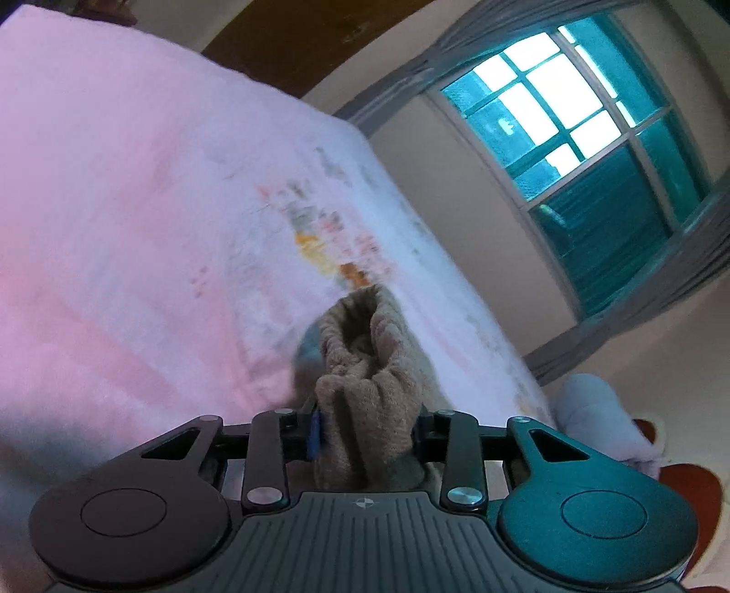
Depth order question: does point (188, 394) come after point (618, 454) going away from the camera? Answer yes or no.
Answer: No
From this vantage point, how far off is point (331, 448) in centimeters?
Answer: 11.7
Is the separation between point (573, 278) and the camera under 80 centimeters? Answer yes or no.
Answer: No
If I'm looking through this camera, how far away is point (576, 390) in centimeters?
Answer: 123.0
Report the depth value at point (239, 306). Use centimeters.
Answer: 17.3
